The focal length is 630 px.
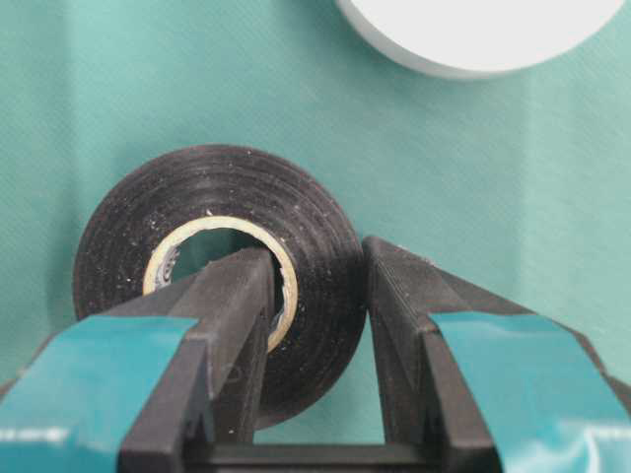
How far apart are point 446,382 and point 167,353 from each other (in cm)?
3.6

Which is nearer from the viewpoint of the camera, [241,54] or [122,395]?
[122,395]

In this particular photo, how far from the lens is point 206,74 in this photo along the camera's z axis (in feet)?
0.528

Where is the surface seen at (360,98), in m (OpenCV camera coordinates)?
(0.014, -0.035, 0.163)

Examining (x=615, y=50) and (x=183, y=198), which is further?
(x=615, y=50)

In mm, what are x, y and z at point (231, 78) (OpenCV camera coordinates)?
(-19, -39, 161)

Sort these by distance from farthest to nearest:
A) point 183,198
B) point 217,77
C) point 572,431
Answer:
point 217,77 → point 183,198 → point 572,431

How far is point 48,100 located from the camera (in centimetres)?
16.0

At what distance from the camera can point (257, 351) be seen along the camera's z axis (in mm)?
132

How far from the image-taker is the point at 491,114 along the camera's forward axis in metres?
0.164

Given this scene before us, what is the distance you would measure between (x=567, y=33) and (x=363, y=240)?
6.9cm

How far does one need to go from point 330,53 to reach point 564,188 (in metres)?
0.072

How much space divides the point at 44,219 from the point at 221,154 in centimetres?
5.6

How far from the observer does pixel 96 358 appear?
81 millimetres

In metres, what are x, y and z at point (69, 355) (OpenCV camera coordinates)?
(-0.031, 0.016, 0.082)

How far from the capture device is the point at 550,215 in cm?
16.8

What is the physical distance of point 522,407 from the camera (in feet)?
0.238

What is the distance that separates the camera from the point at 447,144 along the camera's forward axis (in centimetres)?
16.5

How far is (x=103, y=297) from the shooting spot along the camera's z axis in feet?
0.477

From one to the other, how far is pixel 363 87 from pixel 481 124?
0.107 feet

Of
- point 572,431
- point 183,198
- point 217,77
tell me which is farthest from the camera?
point 217,77

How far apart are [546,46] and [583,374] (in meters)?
0.093
